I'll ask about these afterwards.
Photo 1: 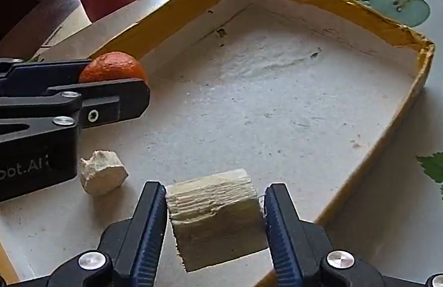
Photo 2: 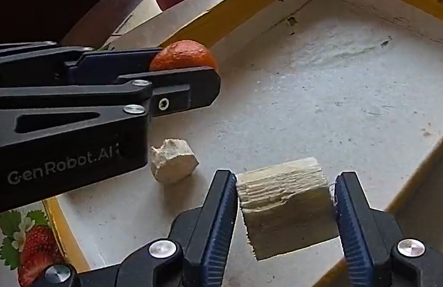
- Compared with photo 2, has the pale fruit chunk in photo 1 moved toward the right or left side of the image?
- left
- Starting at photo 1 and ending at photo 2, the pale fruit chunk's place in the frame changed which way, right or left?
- right
